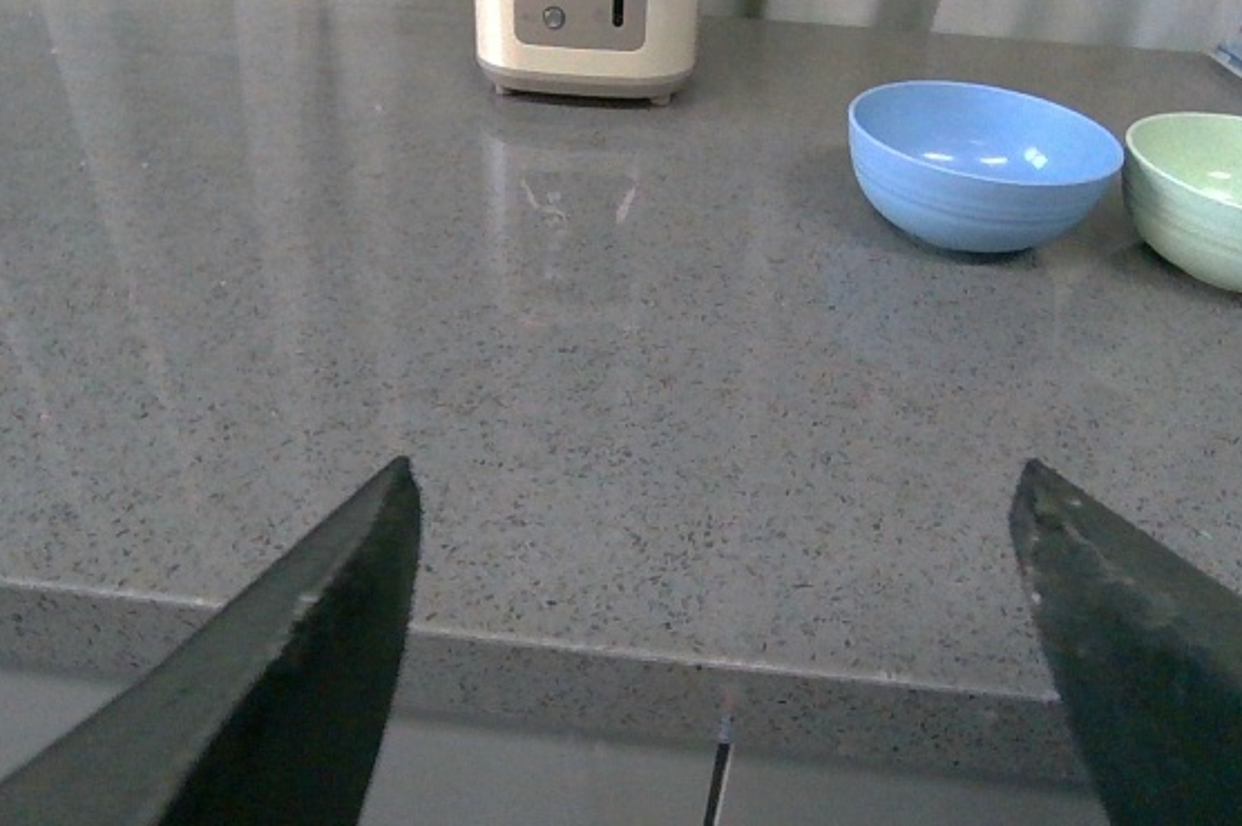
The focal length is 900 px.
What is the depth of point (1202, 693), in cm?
7.2
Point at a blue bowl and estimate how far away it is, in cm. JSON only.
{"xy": [943, 190], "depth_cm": 40.7}
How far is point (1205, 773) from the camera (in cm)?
7.2
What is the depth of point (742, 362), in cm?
36.9
